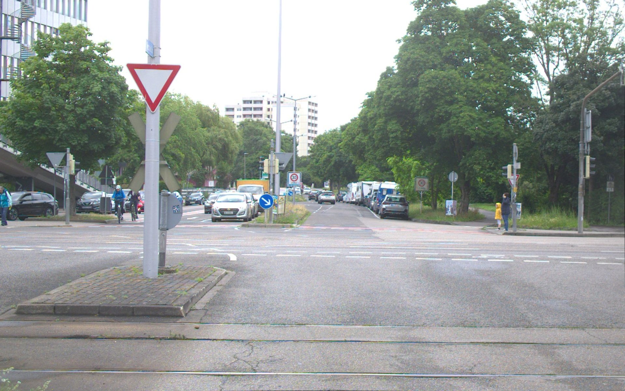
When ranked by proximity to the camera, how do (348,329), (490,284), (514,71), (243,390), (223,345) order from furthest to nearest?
1. (514,71)
2. (490,284)
3. (348,329)
4. (223,345)
5. (243,390)

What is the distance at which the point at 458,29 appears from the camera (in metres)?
66.6

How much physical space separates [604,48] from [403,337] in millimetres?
57482

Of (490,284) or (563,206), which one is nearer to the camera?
(490,284)

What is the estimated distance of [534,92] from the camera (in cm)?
6568

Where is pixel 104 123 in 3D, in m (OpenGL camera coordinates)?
(-9.29, 3.06, -50.46)

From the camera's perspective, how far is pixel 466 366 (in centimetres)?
1007

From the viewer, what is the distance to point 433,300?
597 inches

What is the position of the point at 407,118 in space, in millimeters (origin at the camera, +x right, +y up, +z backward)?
(5862, 4402, -67308)

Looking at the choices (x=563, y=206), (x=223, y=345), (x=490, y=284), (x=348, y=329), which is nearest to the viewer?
(x=223, y=345)

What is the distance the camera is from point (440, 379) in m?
9.49

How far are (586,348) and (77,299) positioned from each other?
6339 millimetres

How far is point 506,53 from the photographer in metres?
68.8

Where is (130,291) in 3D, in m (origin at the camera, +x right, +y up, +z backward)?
(-2.44, -1.35, -15.11)

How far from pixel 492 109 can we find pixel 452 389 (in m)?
56.3

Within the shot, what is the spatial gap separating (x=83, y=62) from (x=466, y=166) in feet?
88.1

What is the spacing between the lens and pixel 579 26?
62.8 m

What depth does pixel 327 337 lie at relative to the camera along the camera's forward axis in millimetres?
11982

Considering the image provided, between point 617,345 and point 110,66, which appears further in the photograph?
point 110,66

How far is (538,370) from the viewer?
10.1 m

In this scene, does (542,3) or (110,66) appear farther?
(542,3)

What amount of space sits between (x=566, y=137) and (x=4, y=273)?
46.8m

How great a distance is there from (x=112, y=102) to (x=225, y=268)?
115 feet
